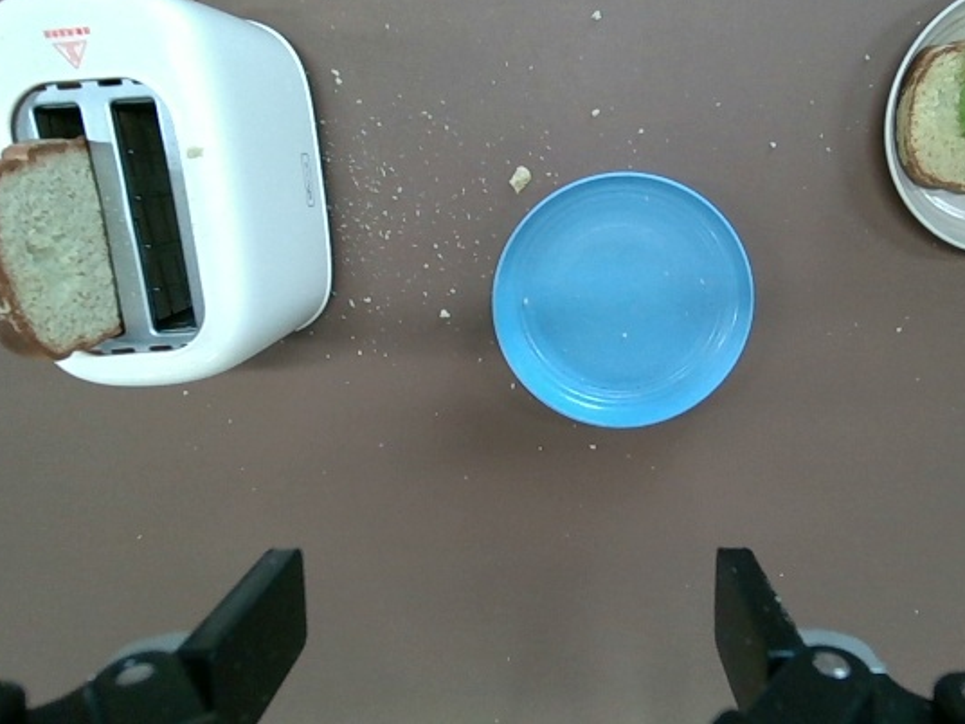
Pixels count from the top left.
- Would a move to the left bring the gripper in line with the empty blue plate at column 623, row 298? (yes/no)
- no
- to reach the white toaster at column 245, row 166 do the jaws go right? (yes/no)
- no
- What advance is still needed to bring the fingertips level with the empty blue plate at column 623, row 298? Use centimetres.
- 38.7 cm
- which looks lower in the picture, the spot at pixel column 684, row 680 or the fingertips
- the spot at pixel column 684, row 680
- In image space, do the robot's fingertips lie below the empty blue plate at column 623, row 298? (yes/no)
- yes
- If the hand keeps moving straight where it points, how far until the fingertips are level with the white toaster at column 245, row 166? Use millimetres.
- 242 mm
